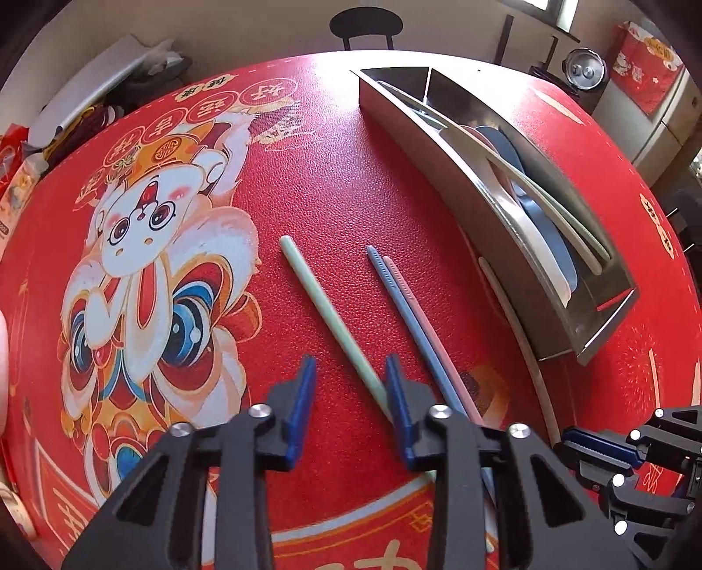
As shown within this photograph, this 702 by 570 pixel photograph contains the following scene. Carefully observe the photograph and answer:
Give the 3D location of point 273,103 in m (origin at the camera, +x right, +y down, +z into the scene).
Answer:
(-0.081, -0.203, 0.232)

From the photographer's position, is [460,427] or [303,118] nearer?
[460,427]

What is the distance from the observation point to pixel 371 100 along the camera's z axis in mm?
195

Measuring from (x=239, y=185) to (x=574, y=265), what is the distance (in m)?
0.24

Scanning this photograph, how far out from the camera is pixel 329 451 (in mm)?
115

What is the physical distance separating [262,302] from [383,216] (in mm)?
91

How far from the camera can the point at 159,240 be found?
0.538ft

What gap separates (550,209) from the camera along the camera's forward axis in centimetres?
13.6

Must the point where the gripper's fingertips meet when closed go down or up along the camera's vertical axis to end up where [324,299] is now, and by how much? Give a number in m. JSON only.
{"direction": "up", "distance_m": 0.031}

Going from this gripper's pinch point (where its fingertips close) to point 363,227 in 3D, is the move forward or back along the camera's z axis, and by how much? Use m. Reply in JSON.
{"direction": "forward", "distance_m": 0.033}

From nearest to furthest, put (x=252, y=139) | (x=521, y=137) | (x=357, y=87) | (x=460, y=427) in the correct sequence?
(x=460, y=427) → (x=521, y=137) → (x=252, y=139) → (x=357, y=87)

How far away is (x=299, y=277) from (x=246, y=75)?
0.36m

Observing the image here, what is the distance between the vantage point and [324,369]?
131 millimetres

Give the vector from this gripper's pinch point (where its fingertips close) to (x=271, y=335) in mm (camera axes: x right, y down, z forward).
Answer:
(-41, -12, 7)

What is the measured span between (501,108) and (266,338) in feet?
1.19

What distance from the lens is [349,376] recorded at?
0.425 ft

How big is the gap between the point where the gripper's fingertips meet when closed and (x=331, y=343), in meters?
0.01

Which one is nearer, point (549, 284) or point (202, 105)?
point (549, 284)

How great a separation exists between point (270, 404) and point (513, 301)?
0.452 feet

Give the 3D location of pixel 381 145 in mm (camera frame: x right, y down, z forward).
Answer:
(27, -119, 196)

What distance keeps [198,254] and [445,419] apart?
0.17 m

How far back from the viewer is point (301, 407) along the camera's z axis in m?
0.09

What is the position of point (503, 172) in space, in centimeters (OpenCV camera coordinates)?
(10.7, -8.2, 15.1)

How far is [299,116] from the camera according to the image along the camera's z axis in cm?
21.8

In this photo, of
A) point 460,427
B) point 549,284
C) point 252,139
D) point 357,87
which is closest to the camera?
point 460,427

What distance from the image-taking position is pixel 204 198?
0.18 meters

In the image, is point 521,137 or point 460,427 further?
point 521,137
